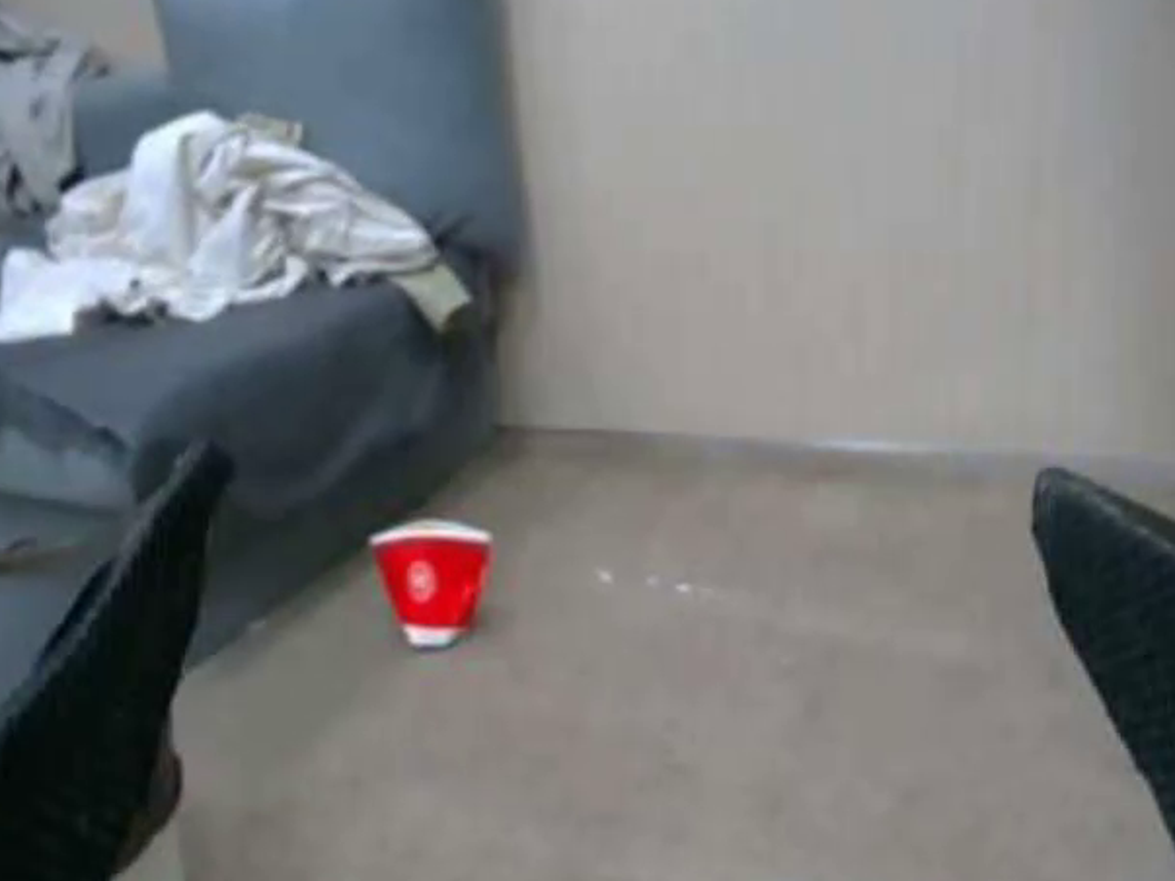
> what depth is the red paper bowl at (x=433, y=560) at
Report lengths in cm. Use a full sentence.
The z-distance from the camera to the red paper bowl at (x=433, y=560) is 114 cm.
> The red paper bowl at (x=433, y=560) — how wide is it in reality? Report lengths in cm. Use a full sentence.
The red paper bowl at (x=433, y=560) has a width of 12 cm.
